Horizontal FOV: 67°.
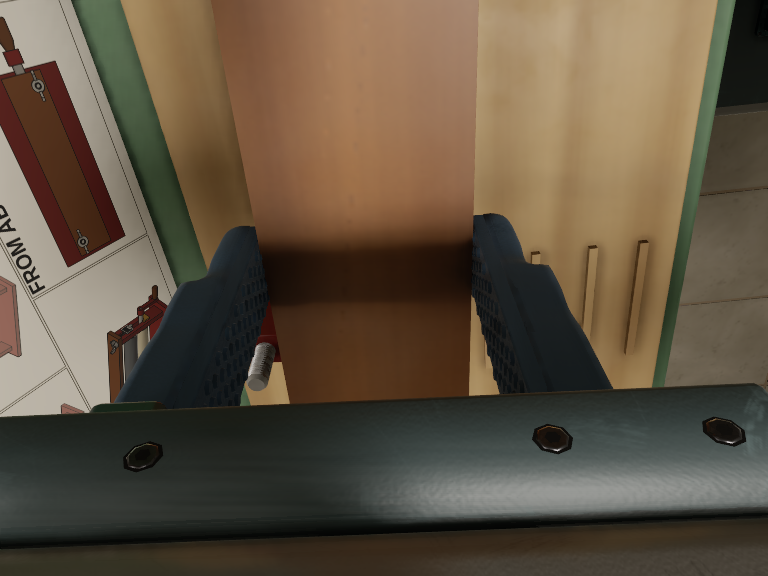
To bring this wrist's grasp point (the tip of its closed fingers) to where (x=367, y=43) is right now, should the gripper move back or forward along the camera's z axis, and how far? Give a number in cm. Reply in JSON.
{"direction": "back", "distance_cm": 3.8}

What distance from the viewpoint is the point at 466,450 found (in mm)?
70

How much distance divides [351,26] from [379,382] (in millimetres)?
100

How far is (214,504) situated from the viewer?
65mm

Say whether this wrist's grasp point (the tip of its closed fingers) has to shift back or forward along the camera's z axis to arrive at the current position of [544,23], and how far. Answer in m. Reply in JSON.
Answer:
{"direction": "forward", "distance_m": 0.168}

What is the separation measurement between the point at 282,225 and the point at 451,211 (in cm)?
4.3

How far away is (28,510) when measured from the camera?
0.065 metres

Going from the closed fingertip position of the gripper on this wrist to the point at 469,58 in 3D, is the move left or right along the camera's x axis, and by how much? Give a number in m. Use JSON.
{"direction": "right", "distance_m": 0.023}

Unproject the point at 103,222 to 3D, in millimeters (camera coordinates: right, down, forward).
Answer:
(-180, -42, 370)

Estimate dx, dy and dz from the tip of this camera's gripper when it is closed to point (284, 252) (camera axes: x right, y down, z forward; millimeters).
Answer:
(-22, 1, -11)

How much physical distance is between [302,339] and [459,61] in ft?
0.283

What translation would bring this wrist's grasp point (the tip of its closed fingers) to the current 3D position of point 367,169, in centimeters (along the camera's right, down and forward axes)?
(0.0, -1.8, -2.3)

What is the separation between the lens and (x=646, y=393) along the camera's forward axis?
76 mm

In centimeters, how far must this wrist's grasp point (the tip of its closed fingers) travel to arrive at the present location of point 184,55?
24.4

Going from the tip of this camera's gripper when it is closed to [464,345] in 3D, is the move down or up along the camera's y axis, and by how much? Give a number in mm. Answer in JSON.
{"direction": "down", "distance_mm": 27}

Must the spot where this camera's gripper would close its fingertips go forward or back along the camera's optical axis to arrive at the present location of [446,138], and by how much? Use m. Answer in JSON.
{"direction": "back", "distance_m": 0.027}

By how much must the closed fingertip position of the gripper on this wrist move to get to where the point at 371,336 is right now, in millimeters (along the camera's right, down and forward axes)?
(1, 24, 3)

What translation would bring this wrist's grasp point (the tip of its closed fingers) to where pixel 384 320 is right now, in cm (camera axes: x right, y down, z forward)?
(0.5, 2.0, 0.0)

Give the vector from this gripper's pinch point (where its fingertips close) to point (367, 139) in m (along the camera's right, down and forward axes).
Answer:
(0.000, -0.025, -0.027)

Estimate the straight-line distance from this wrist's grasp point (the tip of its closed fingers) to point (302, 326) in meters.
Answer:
0.029
